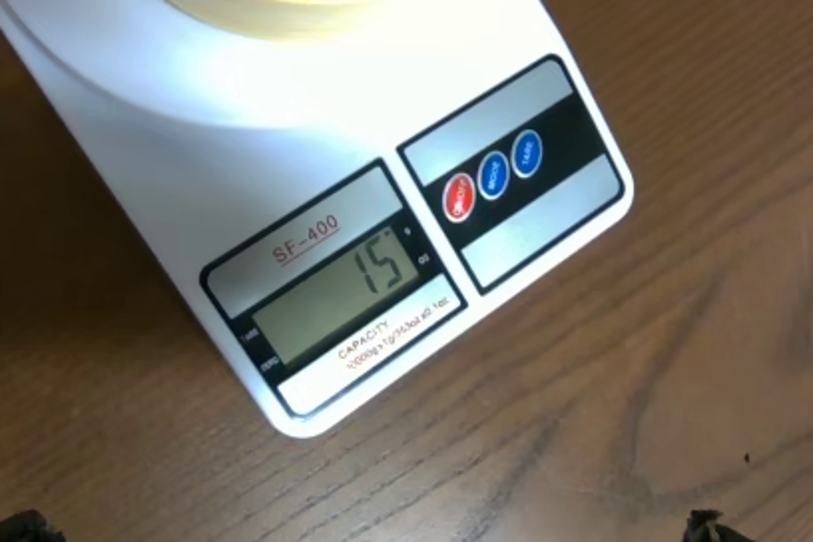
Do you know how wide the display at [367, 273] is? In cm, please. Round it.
2 cm
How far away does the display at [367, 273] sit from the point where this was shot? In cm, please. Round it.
20 cm
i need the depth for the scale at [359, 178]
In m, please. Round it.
0.20 m
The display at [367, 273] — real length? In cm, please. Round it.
5 cm
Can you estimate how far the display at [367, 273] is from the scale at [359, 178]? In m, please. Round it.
0.03 m
